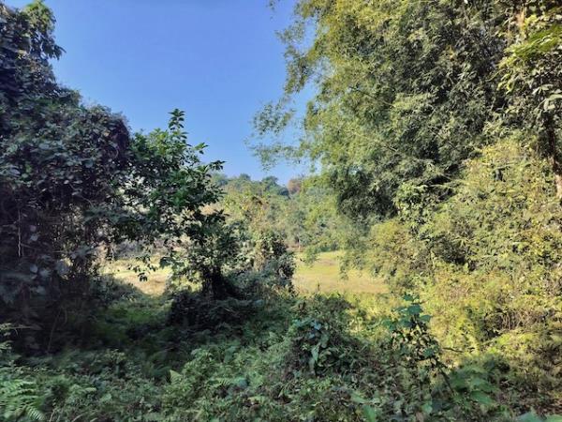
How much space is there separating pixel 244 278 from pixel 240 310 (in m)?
0.80

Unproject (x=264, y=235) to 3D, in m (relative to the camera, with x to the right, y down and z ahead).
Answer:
(-0.43, 0.66, 9.18)

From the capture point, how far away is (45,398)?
2.54 meters

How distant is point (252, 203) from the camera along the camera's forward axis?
34.7ft

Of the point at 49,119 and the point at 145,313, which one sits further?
the point at 145,313

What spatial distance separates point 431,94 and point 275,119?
5.11 m

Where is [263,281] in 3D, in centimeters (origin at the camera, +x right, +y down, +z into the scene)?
(-35, 144, 708)

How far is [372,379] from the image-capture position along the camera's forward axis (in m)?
3.21

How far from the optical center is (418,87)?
6883mm

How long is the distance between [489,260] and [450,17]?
3889mm

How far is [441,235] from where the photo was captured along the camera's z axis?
21.2ft

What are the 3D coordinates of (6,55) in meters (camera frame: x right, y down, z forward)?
(-3.64, -2.05, 4.60)

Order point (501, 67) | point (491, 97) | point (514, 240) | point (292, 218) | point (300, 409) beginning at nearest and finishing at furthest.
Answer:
point (300, 409) < point (501, 67) < point (514, 240) < point (491, 97) < point (292, 218)

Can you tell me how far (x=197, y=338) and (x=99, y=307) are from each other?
5.67 feet

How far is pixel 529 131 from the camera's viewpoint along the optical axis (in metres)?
4.46

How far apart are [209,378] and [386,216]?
6.87m

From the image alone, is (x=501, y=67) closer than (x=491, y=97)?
Yes

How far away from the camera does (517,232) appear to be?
4.65 meters

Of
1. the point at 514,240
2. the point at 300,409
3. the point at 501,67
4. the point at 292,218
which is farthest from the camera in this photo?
the point at 292,218

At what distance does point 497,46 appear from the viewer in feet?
19.0

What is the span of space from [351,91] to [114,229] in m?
6.13

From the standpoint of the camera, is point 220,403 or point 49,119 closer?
point 220,403

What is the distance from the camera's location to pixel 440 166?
714 centimetres
